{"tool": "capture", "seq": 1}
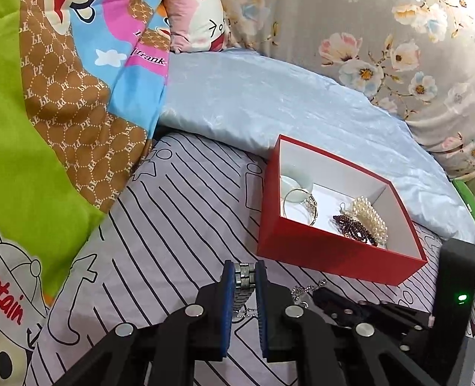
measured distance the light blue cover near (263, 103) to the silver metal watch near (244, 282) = 459 millimetres.
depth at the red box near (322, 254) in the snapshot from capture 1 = 228 millimetres.
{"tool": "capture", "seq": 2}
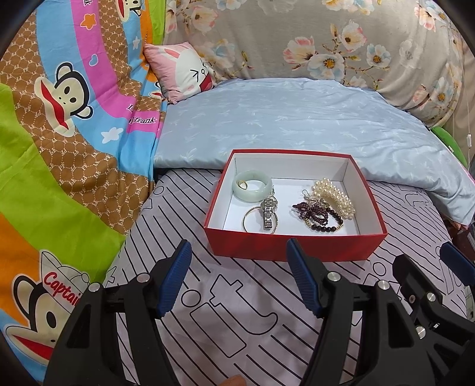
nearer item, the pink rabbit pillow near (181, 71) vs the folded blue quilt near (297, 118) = The folded blue quilt.
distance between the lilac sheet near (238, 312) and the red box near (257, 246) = 88 millimetres.
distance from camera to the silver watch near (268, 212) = 280 millimetres.
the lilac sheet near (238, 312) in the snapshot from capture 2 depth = 185 millimetres.
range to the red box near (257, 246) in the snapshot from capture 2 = 208 millimetres.
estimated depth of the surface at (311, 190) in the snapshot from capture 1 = 341 millimetres.
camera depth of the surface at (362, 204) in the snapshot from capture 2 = 241 millimetres.
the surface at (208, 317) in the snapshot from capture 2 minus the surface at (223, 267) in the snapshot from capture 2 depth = -51 millimetres.
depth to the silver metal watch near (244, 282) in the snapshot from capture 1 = 117 millimetres.
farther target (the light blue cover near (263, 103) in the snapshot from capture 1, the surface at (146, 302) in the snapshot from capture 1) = The light blue cover near (263, 103) in the snapshot from capture 1.
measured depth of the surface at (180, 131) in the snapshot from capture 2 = 482 millimetres.
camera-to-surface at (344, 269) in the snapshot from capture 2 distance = 204 millimetres.
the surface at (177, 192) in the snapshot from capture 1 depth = 281 millimetres.
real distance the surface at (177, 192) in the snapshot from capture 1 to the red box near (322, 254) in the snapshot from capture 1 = 187 millimetres.
